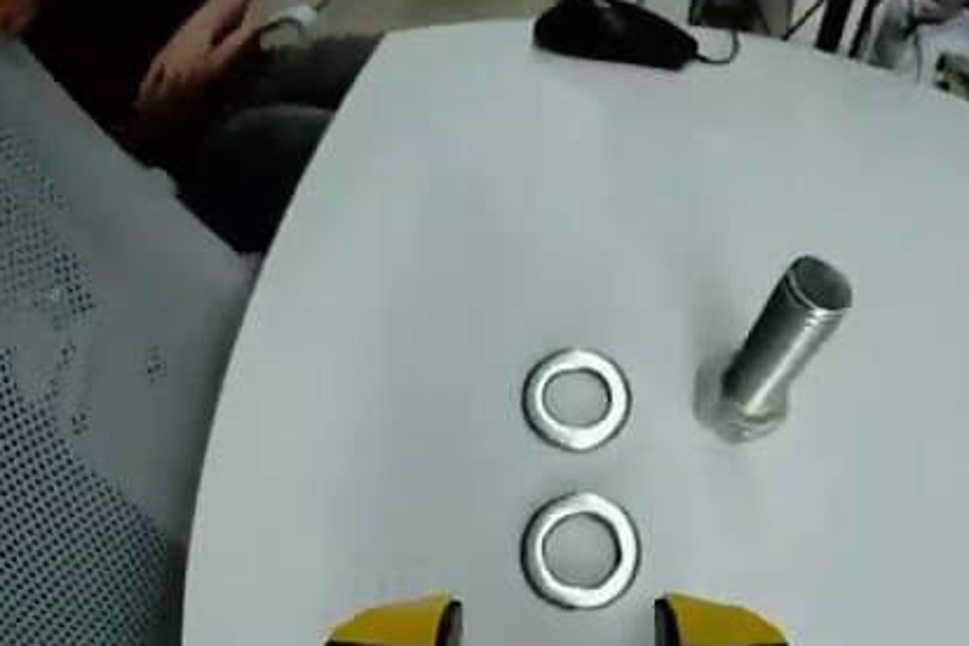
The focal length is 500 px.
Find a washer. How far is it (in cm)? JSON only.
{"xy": [594, 506], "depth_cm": 14.8}
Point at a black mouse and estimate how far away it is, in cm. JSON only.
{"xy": [580, 29], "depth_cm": 27.1}
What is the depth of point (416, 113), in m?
0.26
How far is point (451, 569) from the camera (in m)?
0.14
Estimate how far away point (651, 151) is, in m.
0.23
